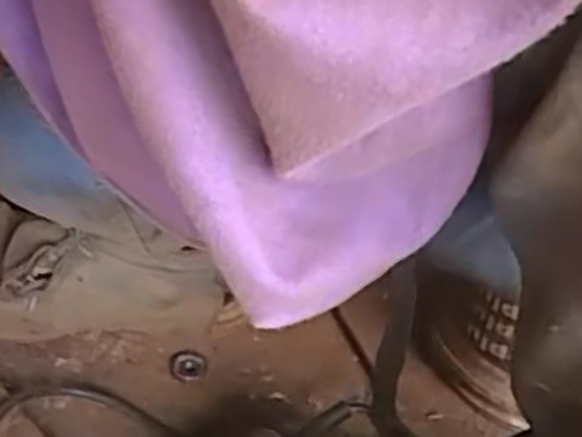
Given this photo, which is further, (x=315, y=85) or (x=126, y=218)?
(x=126, y=218)

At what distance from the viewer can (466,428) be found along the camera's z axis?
0.631m

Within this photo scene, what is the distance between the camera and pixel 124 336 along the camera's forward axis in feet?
2.198

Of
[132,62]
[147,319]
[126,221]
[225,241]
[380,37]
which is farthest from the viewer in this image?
[147,319]

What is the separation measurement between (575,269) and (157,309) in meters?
0.454

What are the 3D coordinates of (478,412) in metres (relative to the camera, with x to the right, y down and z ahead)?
(0.139, 0.144, 0.633)

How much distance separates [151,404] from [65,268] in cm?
11.8

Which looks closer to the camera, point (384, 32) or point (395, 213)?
point (384, 32)

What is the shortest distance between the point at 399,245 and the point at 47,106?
0.137 m

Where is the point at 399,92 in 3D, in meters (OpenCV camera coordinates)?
(0.021, -0.024, 0.167)

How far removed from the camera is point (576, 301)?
203 mm

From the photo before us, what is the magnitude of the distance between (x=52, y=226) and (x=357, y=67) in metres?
0.486

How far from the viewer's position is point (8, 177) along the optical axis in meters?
0.575

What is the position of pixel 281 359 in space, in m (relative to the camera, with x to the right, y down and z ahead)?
(-0.007, 0.111, 0.670)

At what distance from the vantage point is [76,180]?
586 millimetres

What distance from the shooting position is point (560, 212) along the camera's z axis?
20.4cm

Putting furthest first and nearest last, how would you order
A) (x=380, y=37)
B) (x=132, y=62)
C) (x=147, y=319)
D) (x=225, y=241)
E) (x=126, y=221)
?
(x=147, y=319) > (x=126, y=221) > (x=225, y=241) > (x=132, y=62) > (x=380, y=37)

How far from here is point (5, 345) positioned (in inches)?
25.87

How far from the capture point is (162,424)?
605mm

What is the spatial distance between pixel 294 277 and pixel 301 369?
0.452 m

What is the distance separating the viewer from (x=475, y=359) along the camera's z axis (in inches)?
24.56

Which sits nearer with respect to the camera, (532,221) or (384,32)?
(384,32)

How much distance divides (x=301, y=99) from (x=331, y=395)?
19.52 inches
